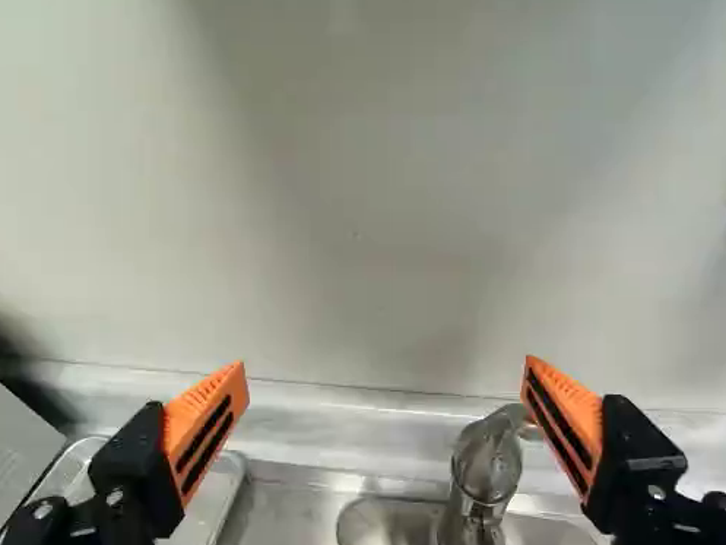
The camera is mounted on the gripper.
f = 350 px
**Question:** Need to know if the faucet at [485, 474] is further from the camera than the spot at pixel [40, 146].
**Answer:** no

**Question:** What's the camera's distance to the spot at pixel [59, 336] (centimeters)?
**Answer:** 41.9 centimeters

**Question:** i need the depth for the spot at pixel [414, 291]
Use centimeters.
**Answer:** 29.0 centimeters

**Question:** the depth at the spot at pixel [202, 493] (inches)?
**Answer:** 15.6 inches

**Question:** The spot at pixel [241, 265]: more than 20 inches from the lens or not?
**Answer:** no

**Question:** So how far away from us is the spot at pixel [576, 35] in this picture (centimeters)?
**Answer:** 17.4 centimeters

